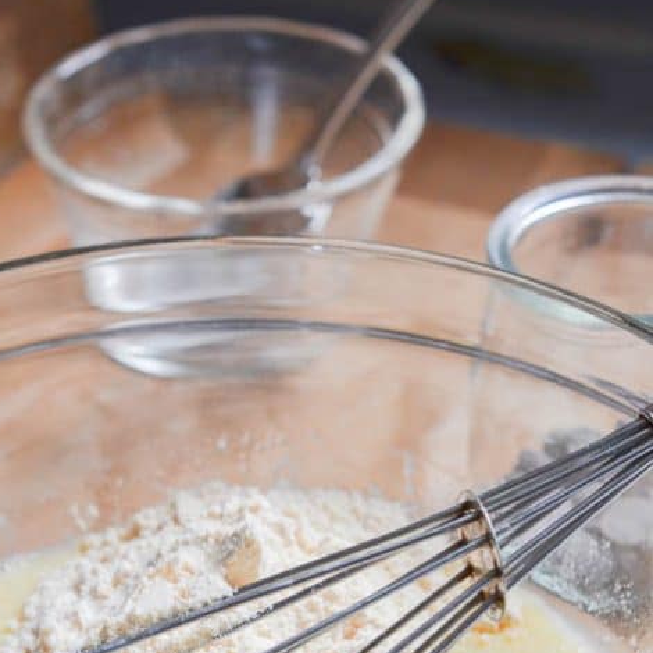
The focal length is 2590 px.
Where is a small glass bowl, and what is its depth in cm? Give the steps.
Location: (214, 128)
Edge pixels: (25, 136), (421, 120)
Span in the image = sqrt((421 - 25)^2 + (136 - 120)^2) = 396 px
True span ≈ 11.0 cm
Depth = focal length * true span / span in the image = 2590 * 11.0 / 396 = 71.9 cm
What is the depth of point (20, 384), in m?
0.590
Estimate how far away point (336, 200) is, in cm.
64.3
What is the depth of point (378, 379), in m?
0.592
